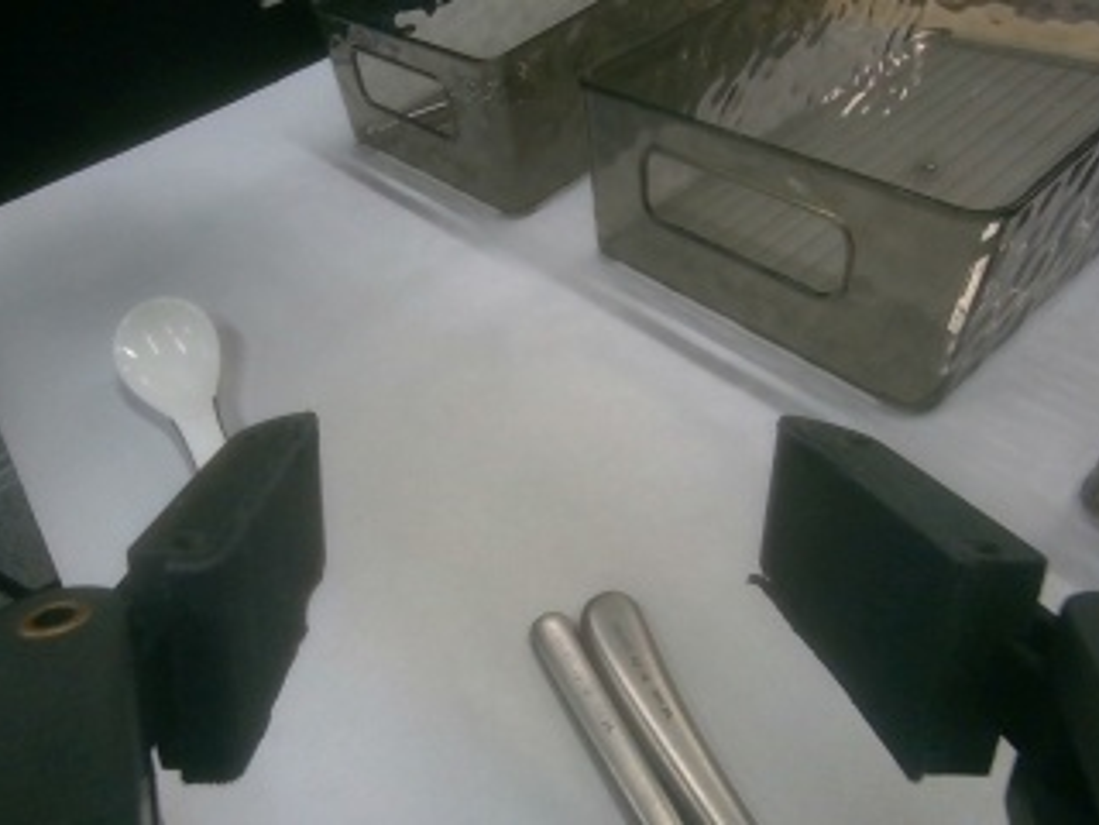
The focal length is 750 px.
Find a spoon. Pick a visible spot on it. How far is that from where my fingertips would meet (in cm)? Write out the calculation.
Where the fingertips would meet: pixel (535, 456), depth ≈ 11.2 cm
Spoon: pixel (170, 352), depth ≈ 31.1 cm
Ahead = object depth - fingertip depth = 31.1 - 11.2 = 19.9 cm
Right of the fingertips ≈ -13.7 cm
Down from the fingertips ≈ -3.2 cm
Distance = √(ahead² + right² + down²) = √(19.9² + (-13.7)² + (-3.2)²) = 24.4 cm
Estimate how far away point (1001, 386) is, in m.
0.243
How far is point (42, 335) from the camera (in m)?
0.359
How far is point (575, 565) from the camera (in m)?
0.226
